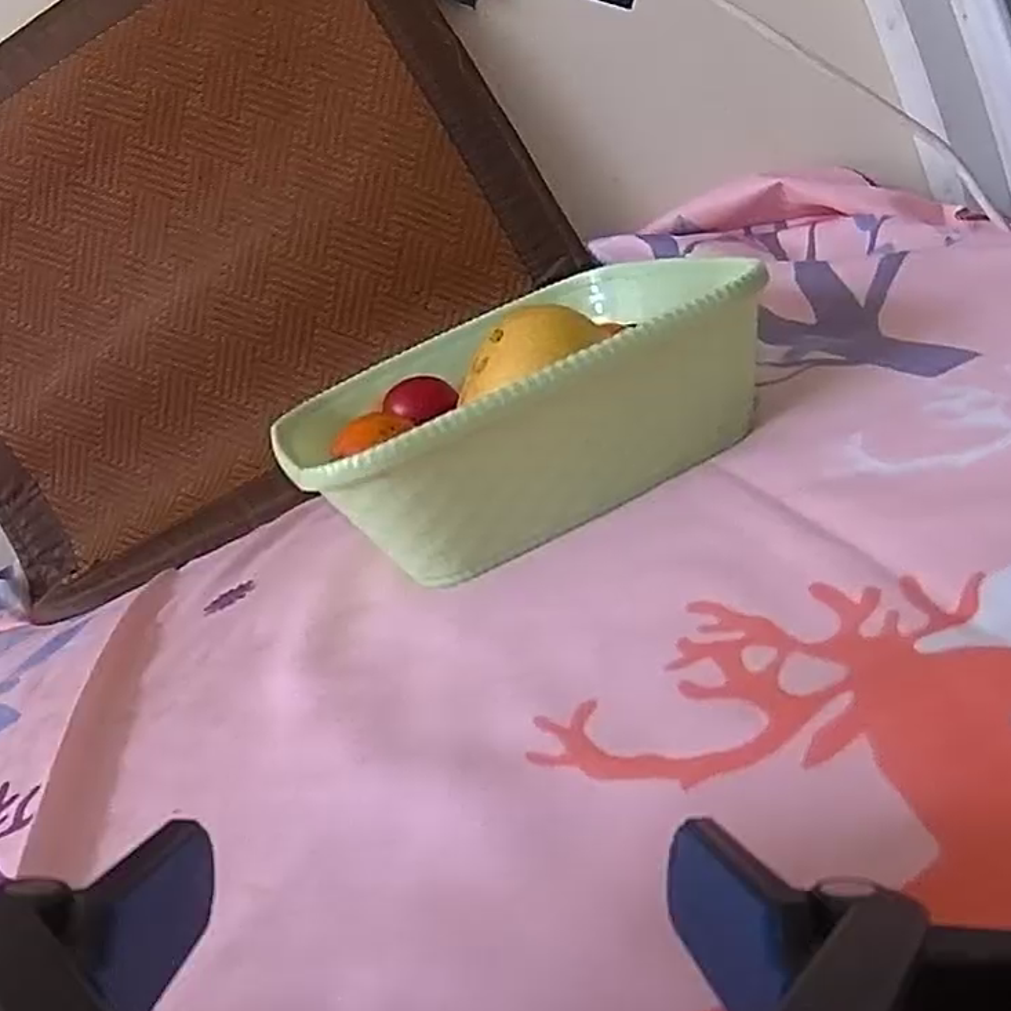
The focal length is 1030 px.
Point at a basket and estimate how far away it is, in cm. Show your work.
Location: (570, 442)
Endpoints: (342, 512), (756, 305)
Span in the image = √((756 - 342)² + (512 - 305)²) = 463 px
Actual span ≈ 15.0 cm
Distance from the camera = focal length × actual span / span in the image = 1030 × 15.0 / 463 = 33.4 cm
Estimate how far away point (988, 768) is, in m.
0.166
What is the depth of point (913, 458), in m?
0.274
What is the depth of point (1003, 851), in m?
0.152
